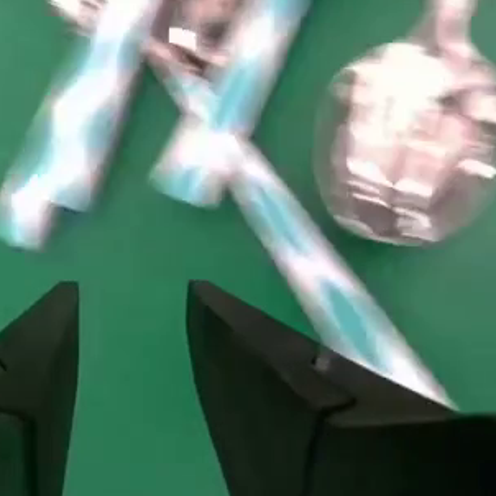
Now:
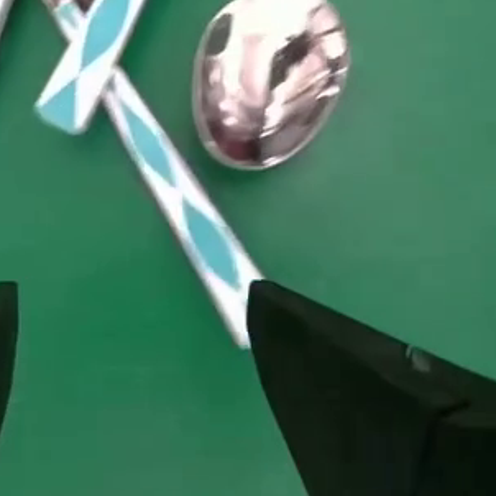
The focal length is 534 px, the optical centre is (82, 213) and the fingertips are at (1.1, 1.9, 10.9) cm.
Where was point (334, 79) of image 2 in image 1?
out of view
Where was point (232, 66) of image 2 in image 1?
[362, 128]
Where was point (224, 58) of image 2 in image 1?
[352, 120]
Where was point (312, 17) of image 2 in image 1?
[462, 76]
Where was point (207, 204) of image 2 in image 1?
[342, 274]
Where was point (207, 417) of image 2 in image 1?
out of view
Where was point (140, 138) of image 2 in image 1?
[266, 209]
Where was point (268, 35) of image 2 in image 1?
[403, 94]
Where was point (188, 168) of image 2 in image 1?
[323, 239]
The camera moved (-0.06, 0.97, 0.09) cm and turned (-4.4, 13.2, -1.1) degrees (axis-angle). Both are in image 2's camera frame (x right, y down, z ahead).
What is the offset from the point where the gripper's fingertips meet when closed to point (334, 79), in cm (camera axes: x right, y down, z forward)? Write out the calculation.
Same point in image 1: out of view, so can't triangulate
Depth by eye ≈ 14.8 cm
Right of the camera = (x - centre x) * depth / focal length = (334 - 82) * 14.8 / 534 = 7.0 cm
Down from the camera = (y - centre y) * depth / focal length = (79 - 213) * 14.8 / 534 = -3.7 cm
Offset = (right, down, depth) - fingertips = (7.0, -3.7, 14.8) - (1.1, 1.9, 10.9) = (5.9, -5.6, 3.9) cm
Between the fingers? no
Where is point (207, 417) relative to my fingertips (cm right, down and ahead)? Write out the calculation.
Same point in image 1: out of view, so can't triangulate
Depth by eye ≈ 16.2 cm
Right of the camera = (x - centre x) * depth / focal length = (207 - 82) * 16.2 / 534 = 3.8 cm
Down from the camera = (y - centre y) * depth / focal length = (417 - 213) * 16.2 / 534 = 6.2 cm
Offset = (right, down, depth) - fingertips = (3.8, 6.2, 16.2) - (1.1, 1.9, 10.9) = (2.7, 4.3, 5.3) cm
Between the fingers? no
